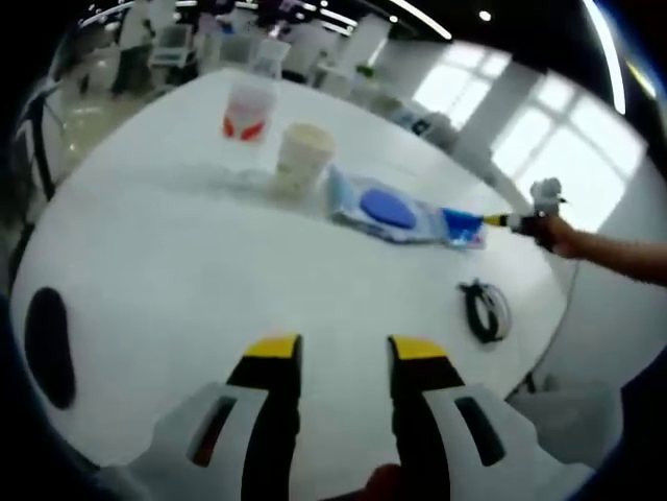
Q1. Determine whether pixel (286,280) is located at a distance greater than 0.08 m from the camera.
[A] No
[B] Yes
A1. B

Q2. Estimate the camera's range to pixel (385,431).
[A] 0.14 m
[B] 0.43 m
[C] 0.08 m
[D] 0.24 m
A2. A

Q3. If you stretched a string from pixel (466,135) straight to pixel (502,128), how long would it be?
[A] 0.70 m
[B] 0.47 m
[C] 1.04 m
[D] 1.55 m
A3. D

